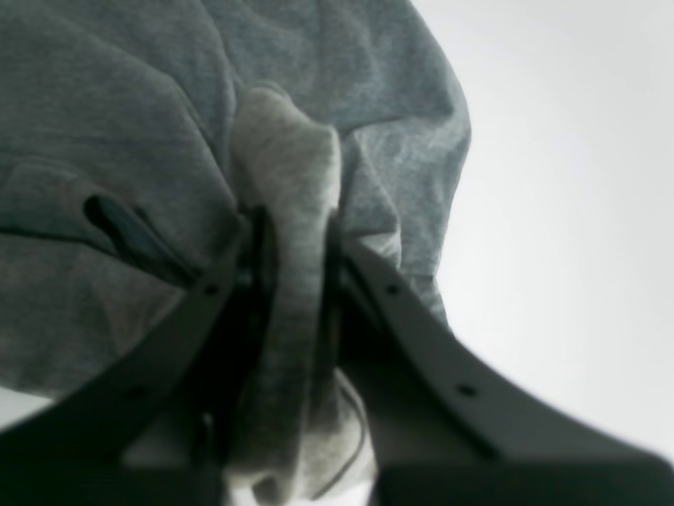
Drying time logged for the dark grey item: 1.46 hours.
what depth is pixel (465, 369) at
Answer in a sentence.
Pixel (465, 369) lies at roughly 6.5 cm from the camera.

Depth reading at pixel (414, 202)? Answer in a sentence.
Along the camera's viewing axis, pixel (414, 202) is 26.5 cm out.

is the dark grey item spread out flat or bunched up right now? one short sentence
It's bunched up and wrinkled.

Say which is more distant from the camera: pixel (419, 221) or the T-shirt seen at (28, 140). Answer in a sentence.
Of pixel (419, 221) and the T-shirt seen at (28, 140), the one farther from the camera is pixel (419, 221).

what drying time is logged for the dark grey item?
1.46 hours

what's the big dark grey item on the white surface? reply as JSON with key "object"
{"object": "piece of fabric, looks like a garment"}

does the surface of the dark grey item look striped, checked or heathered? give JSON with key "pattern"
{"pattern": "heathered"}

